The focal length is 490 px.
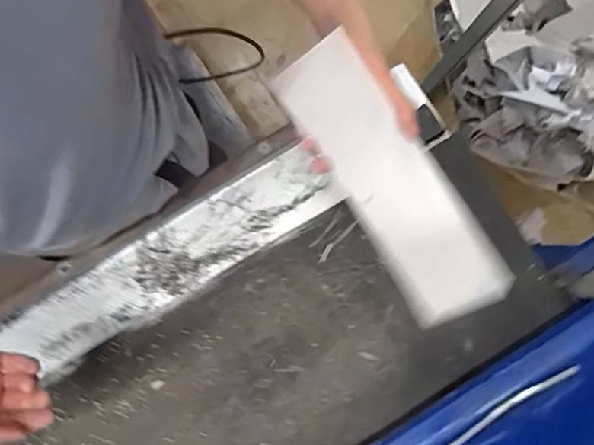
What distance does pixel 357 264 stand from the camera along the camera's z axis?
636 mm

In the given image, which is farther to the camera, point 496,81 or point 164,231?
point 496,81

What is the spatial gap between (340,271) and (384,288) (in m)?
0.061

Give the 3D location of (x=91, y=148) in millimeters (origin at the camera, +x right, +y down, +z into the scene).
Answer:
(-145, -52, 347)

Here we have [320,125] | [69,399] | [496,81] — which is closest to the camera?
[320,125]

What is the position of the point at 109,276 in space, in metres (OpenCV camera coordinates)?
(-0.249, 0.071, 0.654)

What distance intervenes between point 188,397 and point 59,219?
0.296m

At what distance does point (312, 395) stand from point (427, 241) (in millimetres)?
261

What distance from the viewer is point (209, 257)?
0.656 m

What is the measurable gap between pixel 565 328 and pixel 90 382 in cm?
56.2

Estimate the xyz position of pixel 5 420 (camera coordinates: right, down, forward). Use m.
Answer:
(-0.276, 0.188, 0.467)

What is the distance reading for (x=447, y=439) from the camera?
0.489 meters

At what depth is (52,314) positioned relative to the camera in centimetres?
65.2

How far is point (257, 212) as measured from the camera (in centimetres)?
66.4

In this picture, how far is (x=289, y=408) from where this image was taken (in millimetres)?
618

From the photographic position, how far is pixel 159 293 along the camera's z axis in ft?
2.126

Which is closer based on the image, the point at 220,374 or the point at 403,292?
the point at 403,292

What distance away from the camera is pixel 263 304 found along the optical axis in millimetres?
630

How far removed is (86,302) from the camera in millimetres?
654

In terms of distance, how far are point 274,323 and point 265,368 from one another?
5.7 centimetres

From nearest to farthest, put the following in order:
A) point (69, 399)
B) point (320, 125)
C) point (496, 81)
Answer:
point (320, 125)
point (69, 399)
point (496, 81)

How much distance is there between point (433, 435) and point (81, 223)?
0.411m

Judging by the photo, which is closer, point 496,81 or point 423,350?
point 423,350
